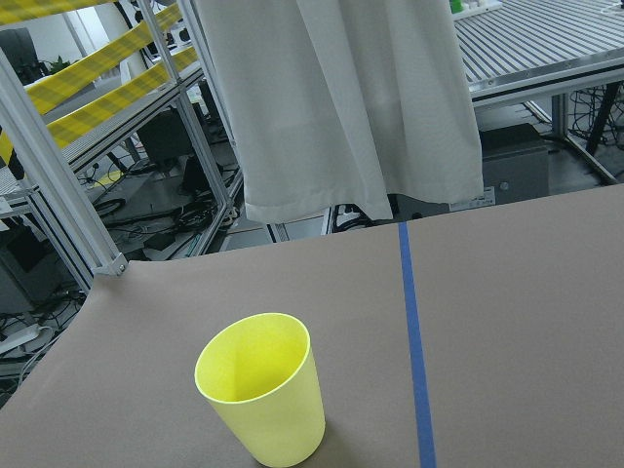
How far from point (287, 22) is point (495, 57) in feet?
1.750

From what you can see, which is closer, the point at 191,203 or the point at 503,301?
the point at 503,301

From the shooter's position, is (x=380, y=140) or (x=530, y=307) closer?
(x=530, y=307)

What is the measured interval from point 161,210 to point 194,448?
2.614 m

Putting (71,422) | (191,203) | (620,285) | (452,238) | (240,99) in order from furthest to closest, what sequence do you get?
(191,203) > (240,99) > (452,238) > (71,422) > (620,285)

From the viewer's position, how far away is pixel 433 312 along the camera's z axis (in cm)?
40.2

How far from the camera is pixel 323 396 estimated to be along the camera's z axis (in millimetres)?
357

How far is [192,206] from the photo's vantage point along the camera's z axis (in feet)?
8.965

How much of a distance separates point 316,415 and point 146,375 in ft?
0.680

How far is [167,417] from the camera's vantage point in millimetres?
382

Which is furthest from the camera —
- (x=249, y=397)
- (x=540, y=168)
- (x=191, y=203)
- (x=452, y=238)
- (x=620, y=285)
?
(x=191, y=203)

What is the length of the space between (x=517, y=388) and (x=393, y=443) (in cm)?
9.5

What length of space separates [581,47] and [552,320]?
0.933 metres

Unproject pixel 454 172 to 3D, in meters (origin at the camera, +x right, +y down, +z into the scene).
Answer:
(0.325, -0.145, 1.029)

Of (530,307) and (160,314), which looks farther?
(160,314)

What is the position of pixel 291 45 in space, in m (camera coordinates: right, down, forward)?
(-0.047, -0.431, 1.023)

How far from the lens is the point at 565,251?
1.385 ft

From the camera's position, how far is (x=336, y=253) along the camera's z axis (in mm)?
523

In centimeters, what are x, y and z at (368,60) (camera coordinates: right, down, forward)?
(12.8, -39.9, 103.1)

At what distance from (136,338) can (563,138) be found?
225.6 cm

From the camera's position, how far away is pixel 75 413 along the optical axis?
16.32 inches

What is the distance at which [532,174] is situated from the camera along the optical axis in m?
1.328

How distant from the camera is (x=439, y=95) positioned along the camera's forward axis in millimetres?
964
